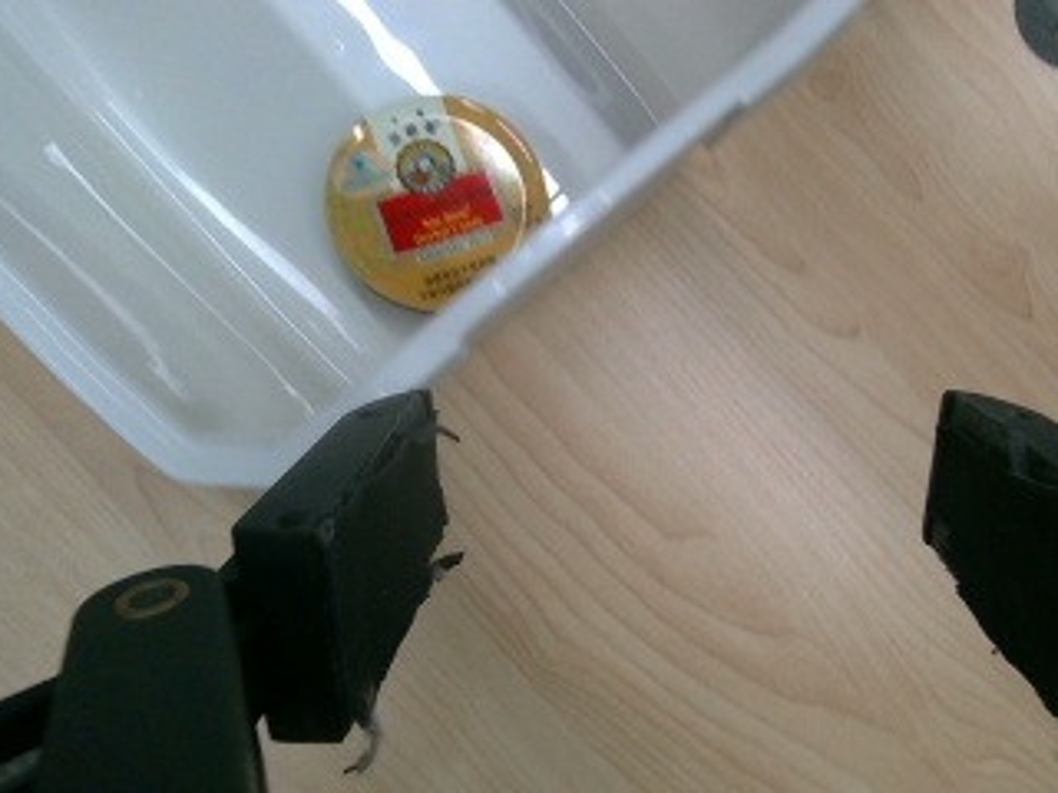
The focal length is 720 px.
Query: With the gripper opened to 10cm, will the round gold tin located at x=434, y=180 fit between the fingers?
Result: yep
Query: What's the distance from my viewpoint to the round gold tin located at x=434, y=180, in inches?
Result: 9.0
